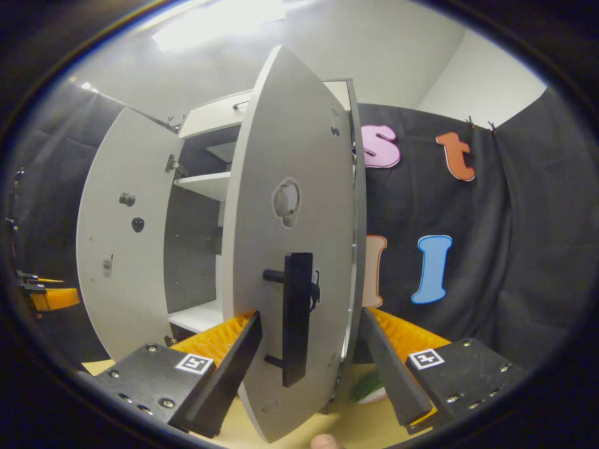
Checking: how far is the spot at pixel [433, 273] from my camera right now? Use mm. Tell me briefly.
Seen from the camera, the spot at pixel [433, 273] lies at a depth of 614 mm.
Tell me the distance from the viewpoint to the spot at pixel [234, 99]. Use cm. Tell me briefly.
The camera sees the spot at pixel [234, 99] at a depth of 47.3 cm.
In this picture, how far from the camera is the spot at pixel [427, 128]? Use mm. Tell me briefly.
The camera sees the spot at pixel [427, 128] at a depth of 658 mm.
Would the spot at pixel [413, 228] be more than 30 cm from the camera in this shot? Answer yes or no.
Yes.
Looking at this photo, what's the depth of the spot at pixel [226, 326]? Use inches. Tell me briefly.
Along the camera's viewing axis, the spot at pixel [226, 326] is 4.5 in out.
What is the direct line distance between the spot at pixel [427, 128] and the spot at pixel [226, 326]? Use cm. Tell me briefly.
distance from the spot at pixel [427, 128] to the spot at pixel [226, 326] is roughly 100.0 cm
